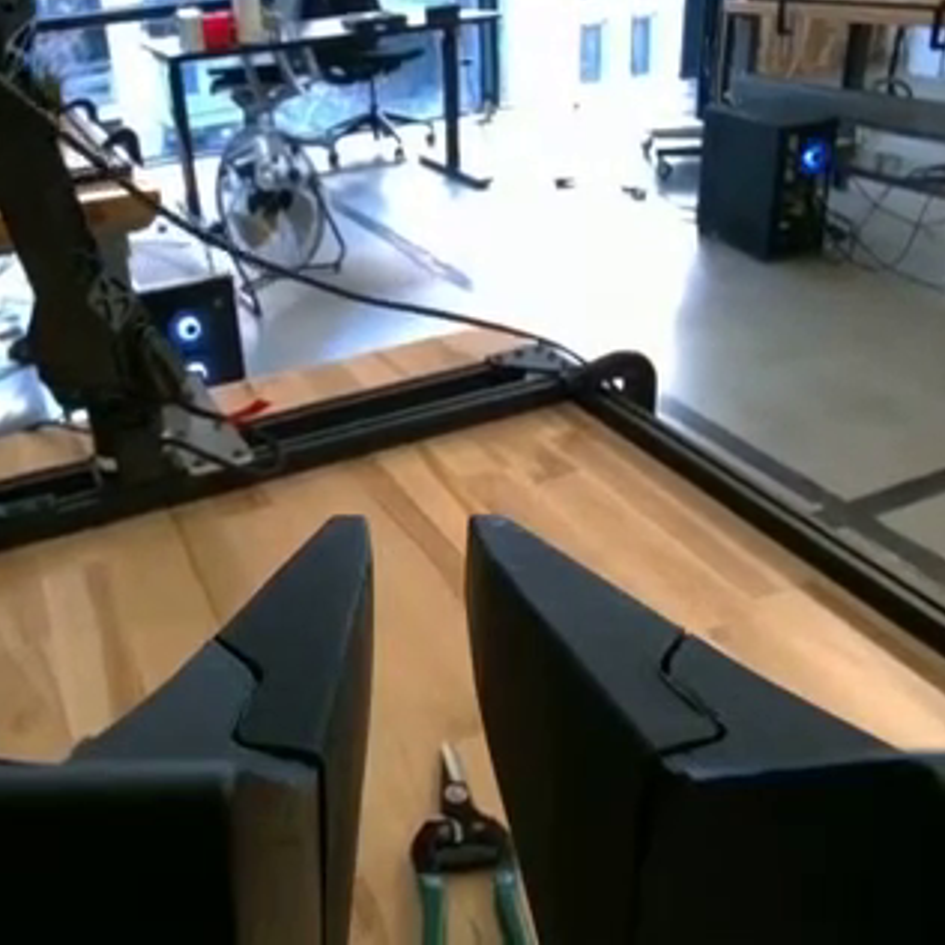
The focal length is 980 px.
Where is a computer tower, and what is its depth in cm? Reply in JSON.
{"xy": [770, 142], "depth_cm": 330.3}
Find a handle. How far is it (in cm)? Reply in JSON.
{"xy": [429, 880], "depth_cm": 42.4}
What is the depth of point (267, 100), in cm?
452.0
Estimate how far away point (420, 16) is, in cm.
462.9
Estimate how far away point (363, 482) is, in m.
0.74
